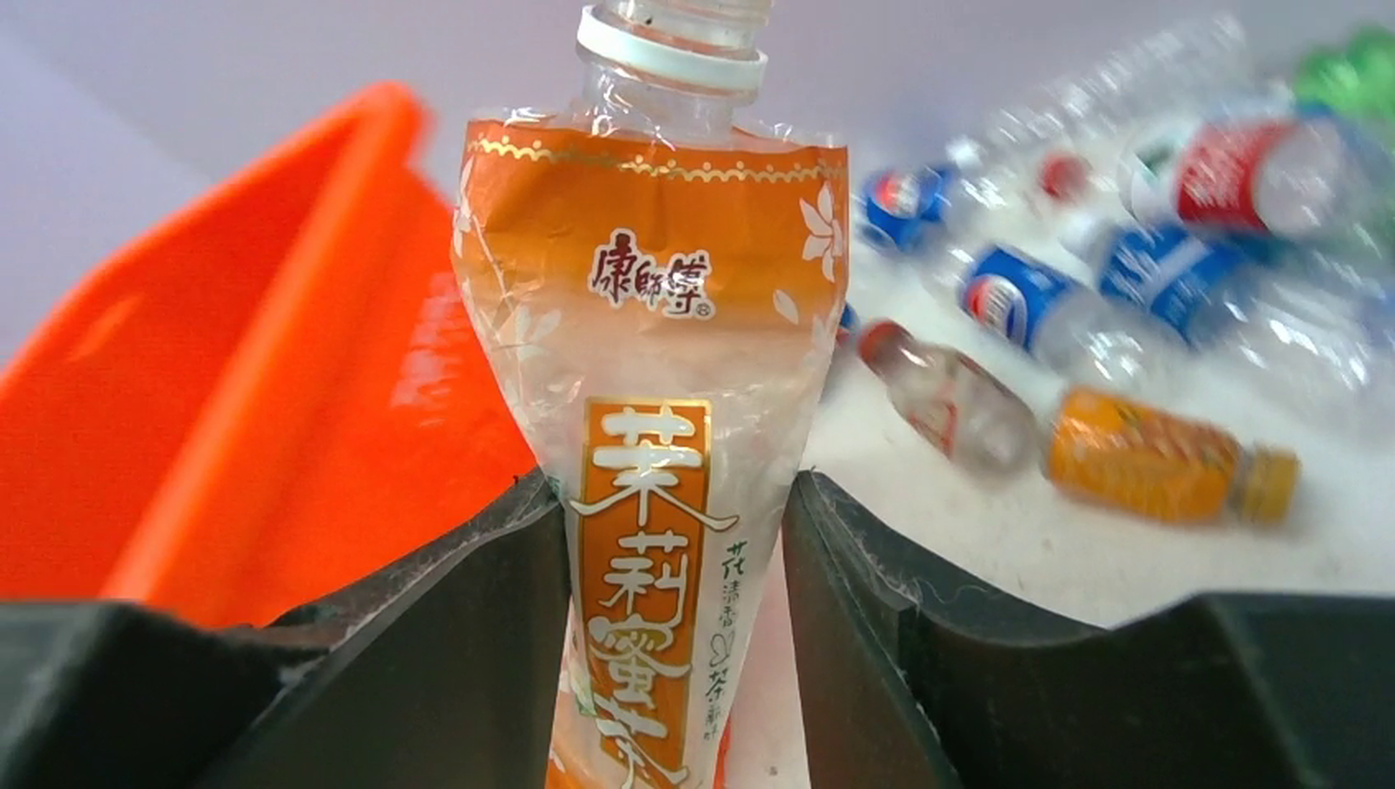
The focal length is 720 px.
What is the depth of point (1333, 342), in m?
0.418
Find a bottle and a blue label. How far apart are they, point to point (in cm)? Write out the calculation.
Bottle: pixel (956, 403), depth ≈ 47.4 cm
Blue label: pixel (1014, 288), depth ≈ 48.3 cm
Gap in the image plane ≈ 8.9 cm
Depth gap = 48.3 − 47.4 = 0.9 cm
Total distance = √(gap in the image plane² + depth gap²) = √(8.9² + 0.9²) = 8.9 cm
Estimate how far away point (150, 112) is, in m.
0.759
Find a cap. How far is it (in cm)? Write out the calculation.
Pixel: (1270, 477)
Edges: (1257, 521), (1280, 449)
Apparent size = √((1280 − 1257)² + (521 − 449)²) = 76 px
Actual size ≈ 3.9 cm
Distance from the camera = focal length × actual size / apparent size = 720 × 3.9 / 76 = 36.9 cm
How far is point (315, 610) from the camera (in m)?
0.074
